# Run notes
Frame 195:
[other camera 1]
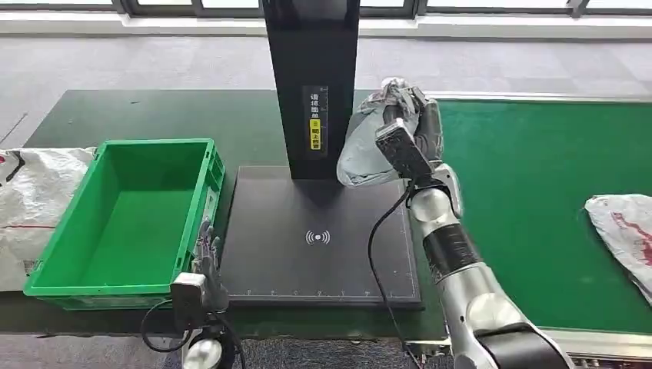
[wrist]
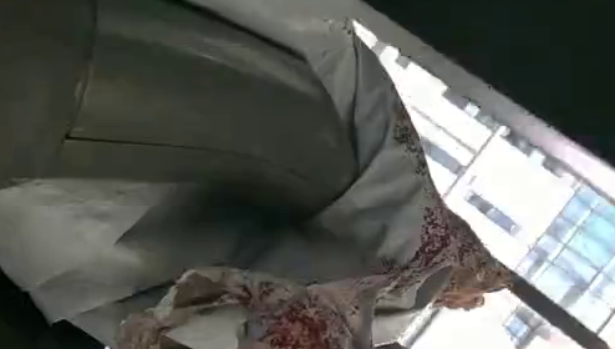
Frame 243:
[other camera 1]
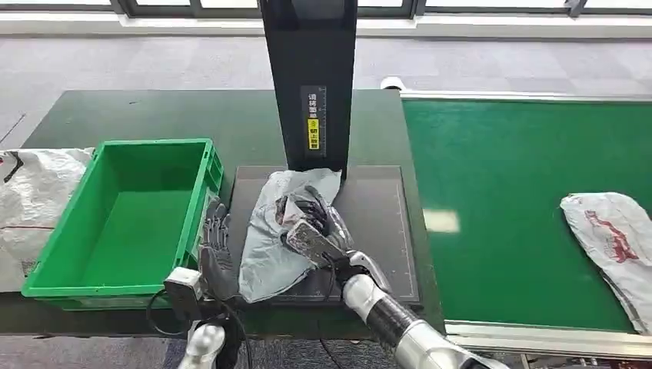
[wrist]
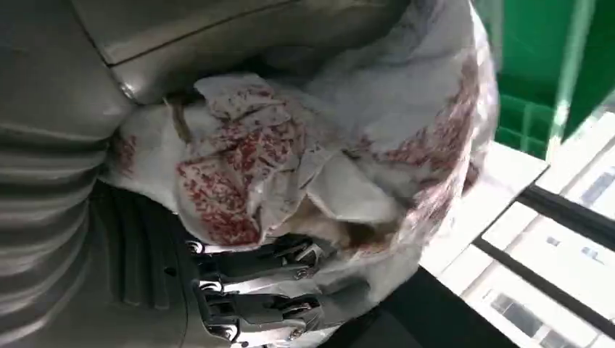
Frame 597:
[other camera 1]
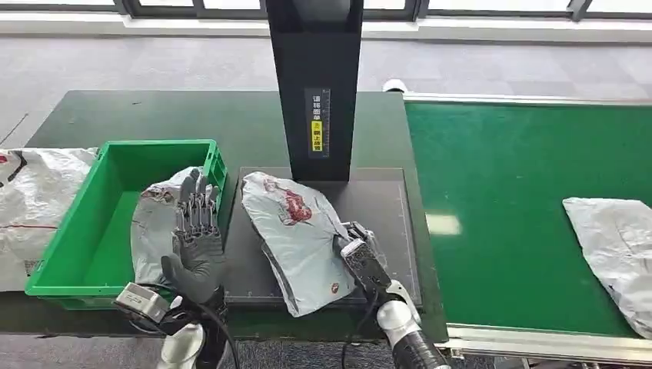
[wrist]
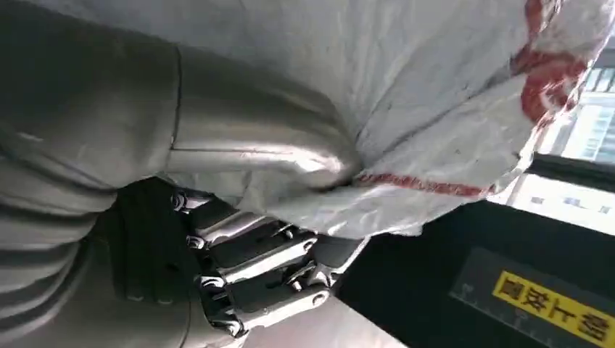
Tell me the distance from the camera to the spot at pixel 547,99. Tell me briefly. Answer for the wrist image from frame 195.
About 195 mm from the camera.
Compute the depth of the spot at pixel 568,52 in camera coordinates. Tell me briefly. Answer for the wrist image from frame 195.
Looks like 193 mm.
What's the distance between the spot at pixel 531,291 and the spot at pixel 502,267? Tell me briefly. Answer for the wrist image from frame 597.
About 25 mm apart.
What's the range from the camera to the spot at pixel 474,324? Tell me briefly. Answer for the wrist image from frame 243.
Maybe 236 mm.
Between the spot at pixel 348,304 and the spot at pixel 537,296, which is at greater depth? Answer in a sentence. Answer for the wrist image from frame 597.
My answer is the spot at pixel 348,304.
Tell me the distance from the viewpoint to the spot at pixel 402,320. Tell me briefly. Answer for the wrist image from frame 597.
Somewhere near 285 mm.
